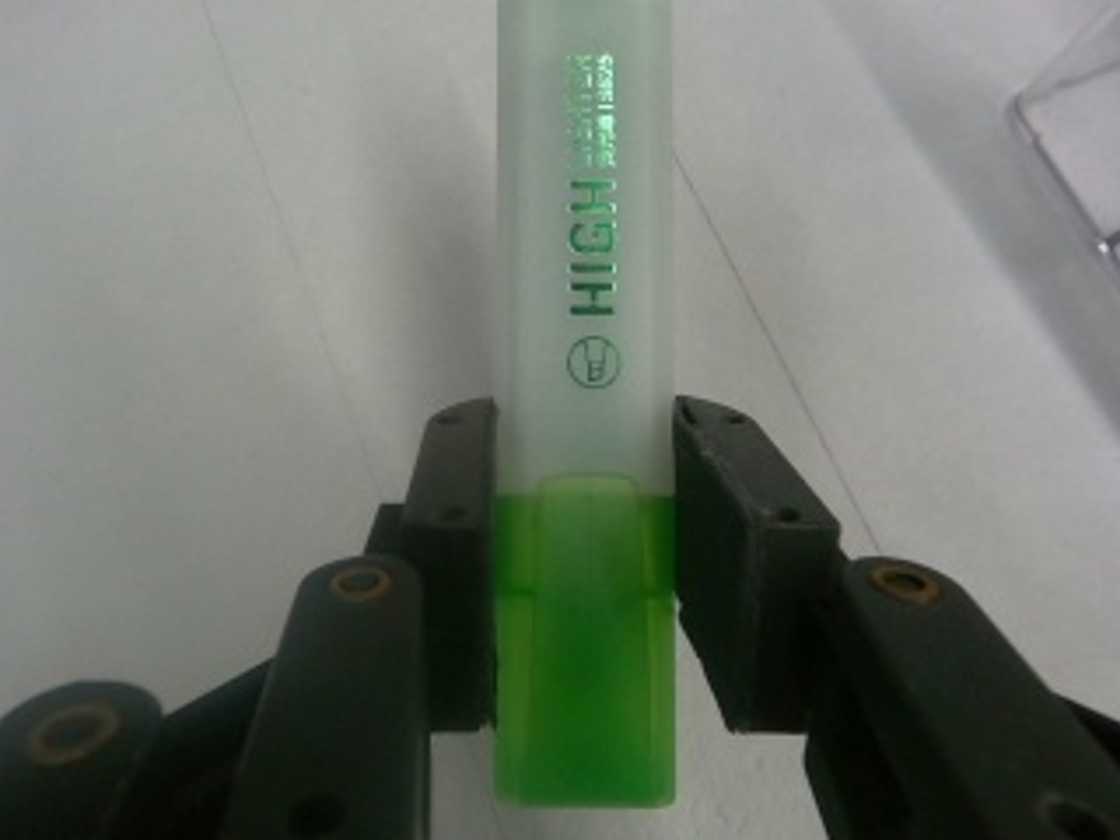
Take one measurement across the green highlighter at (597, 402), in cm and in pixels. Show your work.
Real span ≈ 1.9 cm
Edge pixels: (498, 402), (670, 402)
Span in the image = 670 − 498 = 172 px
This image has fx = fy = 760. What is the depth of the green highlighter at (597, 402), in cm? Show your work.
Distance from the camera = focal length × real span ÷ span in the image = 760 × 1.9 ÷ 172 = 8.4 cm
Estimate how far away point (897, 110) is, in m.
0.184
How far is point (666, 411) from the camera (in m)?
0.087
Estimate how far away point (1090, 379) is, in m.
0.168
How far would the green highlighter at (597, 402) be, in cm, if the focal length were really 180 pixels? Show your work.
Distance from the camera = focal length × real span ÷ span in the image = 180 × 1.9 ÷ 172 = 2.0 cm
